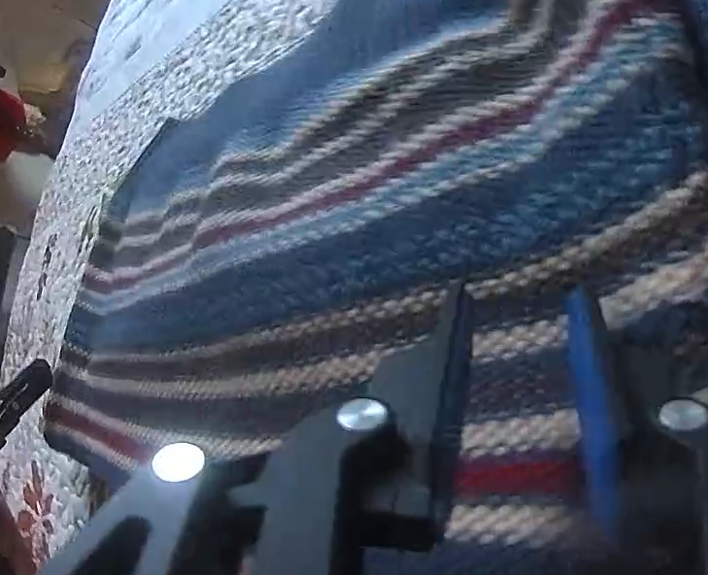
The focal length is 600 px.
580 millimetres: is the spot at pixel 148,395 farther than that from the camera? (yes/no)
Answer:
No.
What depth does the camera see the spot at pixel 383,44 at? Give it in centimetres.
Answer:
24.7 centimetres.
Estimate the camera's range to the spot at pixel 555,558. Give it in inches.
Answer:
4.6 inches.
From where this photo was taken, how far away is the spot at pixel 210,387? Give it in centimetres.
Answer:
26.6 centimetres.
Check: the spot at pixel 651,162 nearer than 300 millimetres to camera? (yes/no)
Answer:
Yes.
